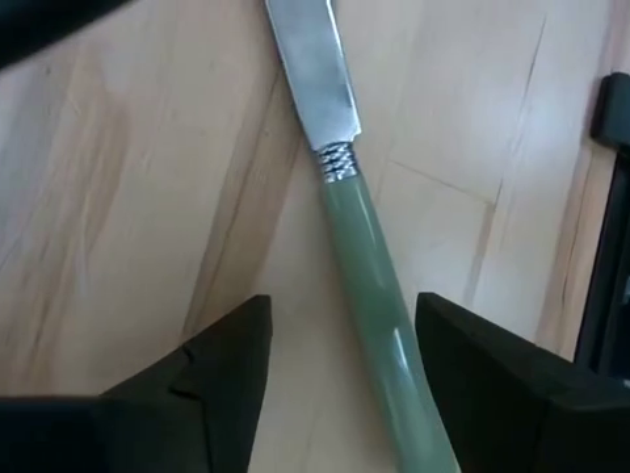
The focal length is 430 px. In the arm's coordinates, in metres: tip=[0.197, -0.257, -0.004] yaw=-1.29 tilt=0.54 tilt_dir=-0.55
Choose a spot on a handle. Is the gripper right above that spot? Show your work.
Handle: pixel (372, 284)
Spot straight below the gripper: (322, 307)
Gap right in the picture ≈ 0.010 m
Gap up in the picture ≈ 0.007 m
Picture right, in the arm's axes = (cos(yaw), sin(yaw)) = (cos(-1.29), sin(-1.29)) = (0.277, -0.961)
Picture up, in the arm's axes = (-sin(yaw), cos(yaw)) = (0.961, 0.277)
Move = gap right × picture right + gap up × picture up = 0.010 × (0.277, -0.961) + 0.007 × (0.961, 0.277) = (0.009, -0.008) m
New position = tip + move = (0.197, -0.257) + (0.009, -0.008) = (0.206, -0.265) m
Length of the move = √(0.009² + (-0.008)²) = 0.012 m
Lined up (within 0.02 m)? 0.012 < 0.02, so yes
